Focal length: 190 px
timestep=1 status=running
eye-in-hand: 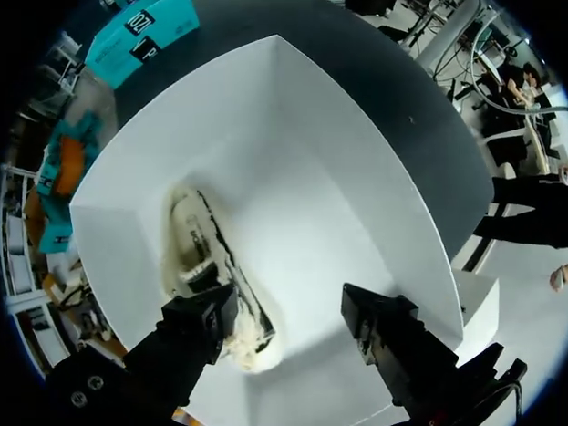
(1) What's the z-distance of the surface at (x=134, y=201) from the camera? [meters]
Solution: The surface at (x=134, y=201) sits about 0.229 meters away.
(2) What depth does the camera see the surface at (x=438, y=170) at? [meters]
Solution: That's 0.277 meters.
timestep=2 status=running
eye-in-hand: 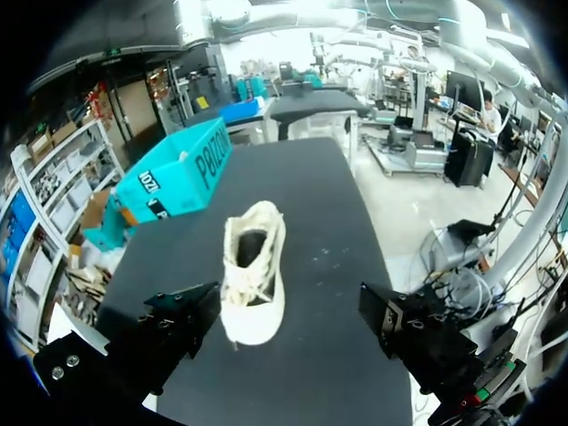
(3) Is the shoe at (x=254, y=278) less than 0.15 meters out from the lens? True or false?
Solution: False
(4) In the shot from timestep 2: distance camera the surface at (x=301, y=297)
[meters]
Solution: 0.283 meters, roughly.
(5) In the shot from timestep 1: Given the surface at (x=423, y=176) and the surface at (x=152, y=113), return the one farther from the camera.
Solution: Looks like the surface at (x=423, y=176).
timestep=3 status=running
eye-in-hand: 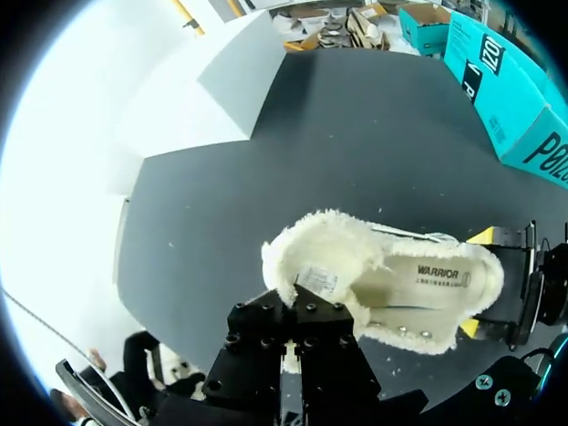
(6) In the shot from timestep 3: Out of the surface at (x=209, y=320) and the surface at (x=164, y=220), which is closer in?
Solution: That's the surface at (x=209, y=320).
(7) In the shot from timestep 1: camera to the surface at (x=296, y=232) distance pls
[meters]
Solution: About 0.248 meters from the camera.
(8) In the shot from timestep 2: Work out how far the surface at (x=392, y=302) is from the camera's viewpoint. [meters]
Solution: I'd say 0.069 meters.
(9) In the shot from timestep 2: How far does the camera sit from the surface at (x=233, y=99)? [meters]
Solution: About 1.667 meters from the camera.
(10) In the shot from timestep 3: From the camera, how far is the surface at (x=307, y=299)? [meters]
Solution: It's roughly 0.093 meters from the lens.
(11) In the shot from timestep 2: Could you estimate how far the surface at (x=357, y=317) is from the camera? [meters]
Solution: I'd say 0.241 meters.
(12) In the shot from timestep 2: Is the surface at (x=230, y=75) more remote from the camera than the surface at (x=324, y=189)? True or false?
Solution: True
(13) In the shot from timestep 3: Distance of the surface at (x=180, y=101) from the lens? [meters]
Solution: Roughly 0.216 meters.
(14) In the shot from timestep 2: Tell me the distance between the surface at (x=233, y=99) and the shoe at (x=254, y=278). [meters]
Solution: That's roughly 1.943 meters.
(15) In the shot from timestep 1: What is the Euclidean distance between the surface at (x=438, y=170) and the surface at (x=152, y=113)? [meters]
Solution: Best guess: 0.444 meters.
